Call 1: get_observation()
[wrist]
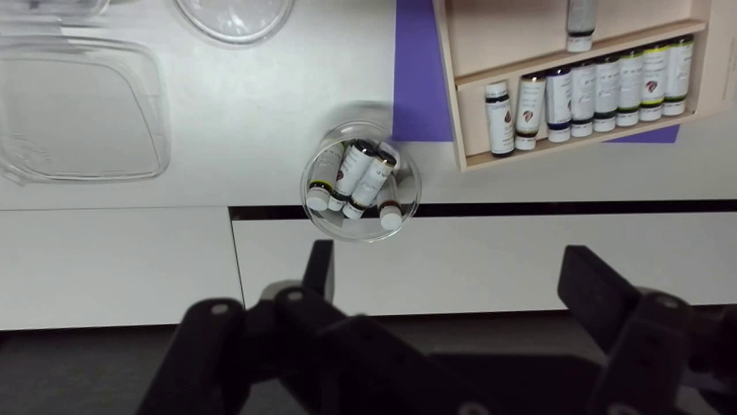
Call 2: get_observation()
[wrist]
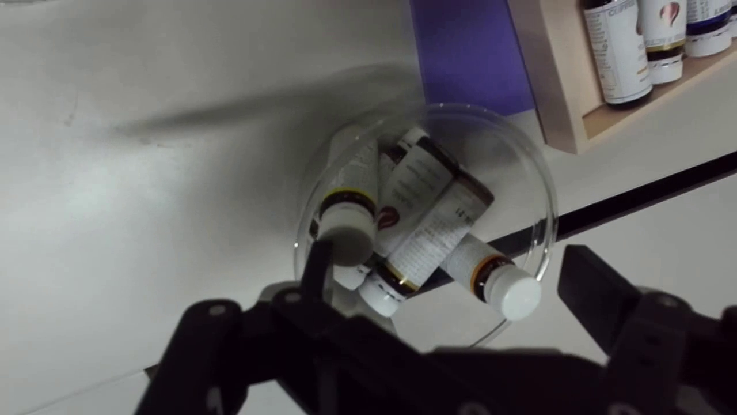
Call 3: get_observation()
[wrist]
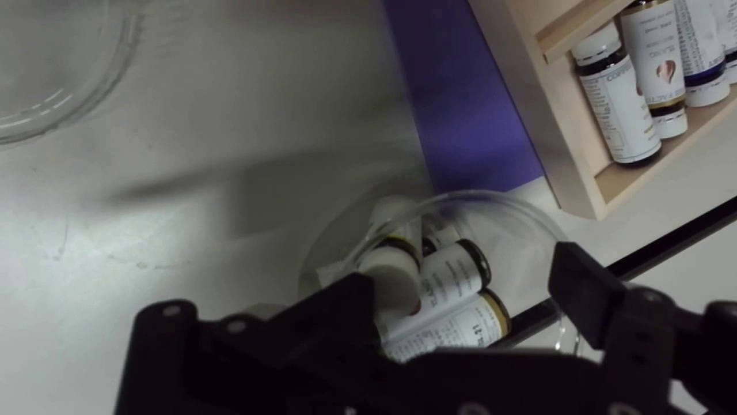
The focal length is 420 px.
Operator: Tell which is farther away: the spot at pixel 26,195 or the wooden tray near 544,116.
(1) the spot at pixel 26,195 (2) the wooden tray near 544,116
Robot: 2
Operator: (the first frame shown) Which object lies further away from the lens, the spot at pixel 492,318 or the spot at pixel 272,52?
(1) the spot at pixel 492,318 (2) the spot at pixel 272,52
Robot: 1
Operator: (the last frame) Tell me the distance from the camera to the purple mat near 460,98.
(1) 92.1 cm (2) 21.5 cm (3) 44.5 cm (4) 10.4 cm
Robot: 2
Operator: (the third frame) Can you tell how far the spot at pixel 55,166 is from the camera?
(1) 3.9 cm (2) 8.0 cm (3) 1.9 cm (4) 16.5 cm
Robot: 4
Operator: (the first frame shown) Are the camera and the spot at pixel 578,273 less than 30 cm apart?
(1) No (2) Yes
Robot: 2
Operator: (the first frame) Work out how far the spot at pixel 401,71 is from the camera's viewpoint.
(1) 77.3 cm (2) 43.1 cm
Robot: 2
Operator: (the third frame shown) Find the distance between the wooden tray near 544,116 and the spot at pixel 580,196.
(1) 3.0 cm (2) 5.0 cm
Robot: 2
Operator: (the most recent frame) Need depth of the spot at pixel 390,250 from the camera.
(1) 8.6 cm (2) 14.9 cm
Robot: 2
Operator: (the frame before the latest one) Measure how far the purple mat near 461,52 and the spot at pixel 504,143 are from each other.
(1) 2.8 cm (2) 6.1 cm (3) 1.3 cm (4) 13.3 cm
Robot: 2
